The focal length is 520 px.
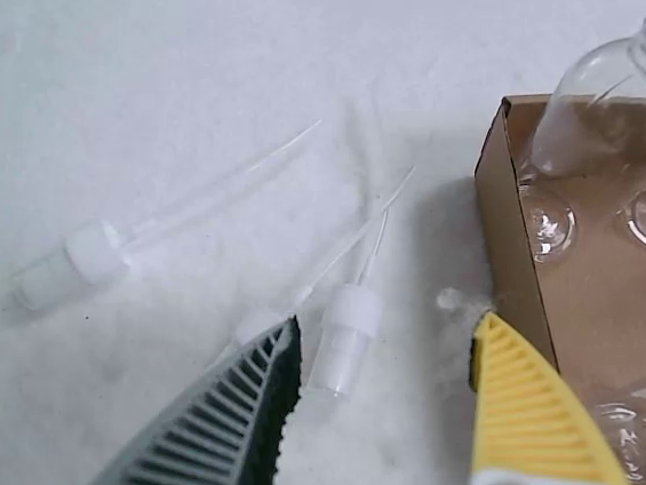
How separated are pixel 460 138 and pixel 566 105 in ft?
0.276

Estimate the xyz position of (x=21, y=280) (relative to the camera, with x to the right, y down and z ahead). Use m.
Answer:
(-0.116, 0.015, 0.201)

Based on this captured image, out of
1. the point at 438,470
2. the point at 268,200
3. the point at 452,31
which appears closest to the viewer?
the point at 438,470

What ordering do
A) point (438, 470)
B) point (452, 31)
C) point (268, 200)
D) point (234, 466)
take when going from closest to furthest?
1. point (234, 466)
2. point (438, 470)
3. point (268, 200)
4. point (452, 31)

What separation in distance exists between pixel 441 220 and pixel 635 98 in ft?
0.306

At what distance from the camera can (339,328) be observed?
198 mm

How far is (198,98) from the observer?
0.260 meters

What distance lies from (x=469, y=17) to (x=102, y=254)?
224 millimetres

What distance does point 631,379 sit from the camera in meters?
0.193

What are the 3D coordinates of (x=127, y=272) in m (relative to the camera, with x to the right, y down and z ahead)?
(-0.082, 0.013, 0.218)

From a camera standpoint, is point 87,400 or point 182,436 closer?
point 182,436

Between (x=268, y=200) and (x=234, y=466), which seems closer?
(x=234, y=466)

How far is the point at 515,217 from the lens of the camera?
0.186 metres

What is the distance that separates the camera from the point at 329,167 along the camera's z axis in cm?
24.0

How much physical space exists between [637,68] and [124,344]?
196 millimetres

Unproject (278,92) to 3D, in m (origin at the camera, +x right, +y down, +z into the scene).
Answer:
(-0.022, -0.076, 0.261)

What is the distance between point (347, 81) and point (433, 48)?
0.051m

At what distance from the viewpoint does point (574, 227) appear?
221 mm

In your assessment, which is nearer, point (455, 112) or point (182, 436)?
point (182, 436)

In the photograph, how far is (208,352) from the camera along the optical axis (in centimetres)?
20.2

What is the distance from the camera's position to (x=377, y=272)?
0.707 feet

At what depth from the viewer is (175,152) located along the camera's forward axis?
0.802 ft

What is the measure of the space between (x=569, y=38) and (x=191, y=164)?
208mm
